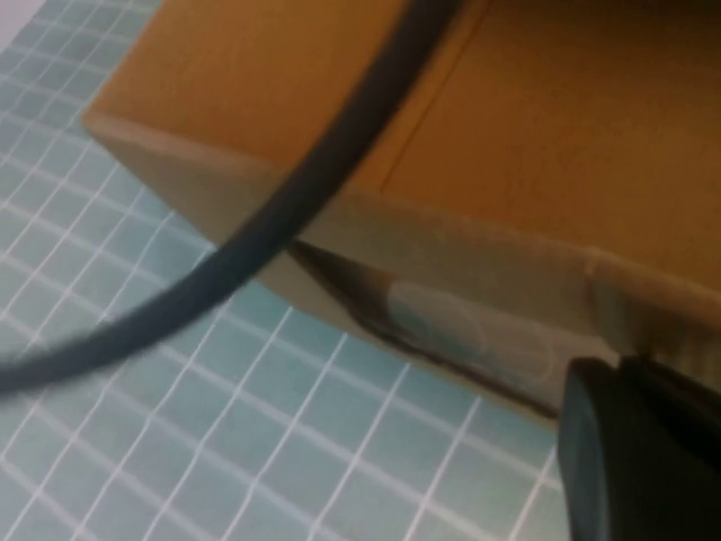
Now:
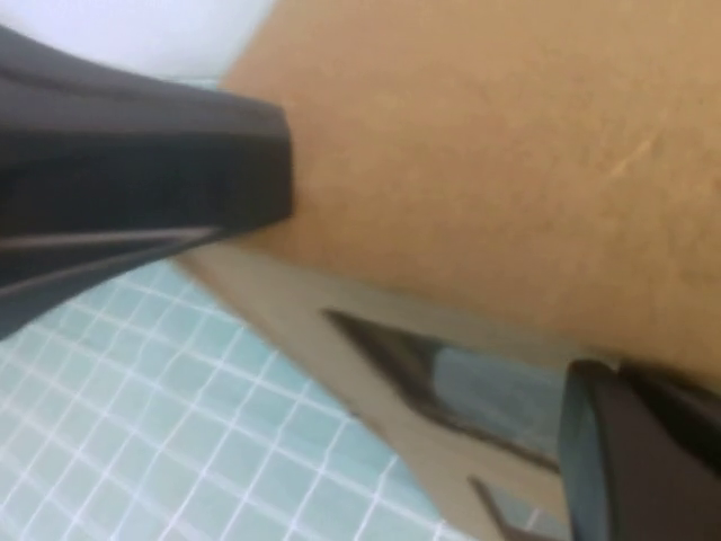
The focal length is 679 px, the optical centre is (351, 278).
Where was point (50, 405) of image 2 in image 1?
[30, 194]
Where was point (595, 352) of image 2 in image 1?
moved
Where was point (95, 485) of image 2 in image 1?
[88, 263]
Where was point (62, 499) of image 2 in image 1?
[52, 278]
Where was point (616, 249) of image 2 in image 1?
out of view
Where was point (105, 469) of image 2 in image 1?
[99, 249]
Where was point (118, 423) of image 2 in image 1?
[110, 208]
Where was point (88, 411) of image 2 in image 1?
[75, 199]
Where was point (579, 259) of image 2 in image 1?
out of view
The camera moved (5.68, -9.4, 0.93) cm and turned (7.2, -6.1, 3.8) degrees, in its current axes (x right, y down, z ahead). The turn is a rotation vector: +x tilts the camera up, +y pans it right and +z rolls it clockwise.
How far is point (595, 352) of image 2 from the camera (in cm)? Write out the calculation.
Same point in image 1: it moved, so can't triangulate
Estimated depth ≈ 10.8 cm
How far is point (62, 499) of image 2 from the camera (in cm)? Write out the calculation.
Same point in image 1: (52, 278)
Lens distortion: small
Corrected for the turn = (52, 278) rotated by (-7.2, 6.1, -3.8) degrees = (136, 379)
Shift in y = 379 - 499 = -120 px
Pixels from centre = 379 - 278 = 101 px
Depth = (focal length * move down - pixels from centre * move ahead) / shift = (679 * (-9.4) - 101 * 0.93) / (-120) = (-6382.6 - 93.93) / (-120) = -6476.53 / (-120) = 54.0 cm
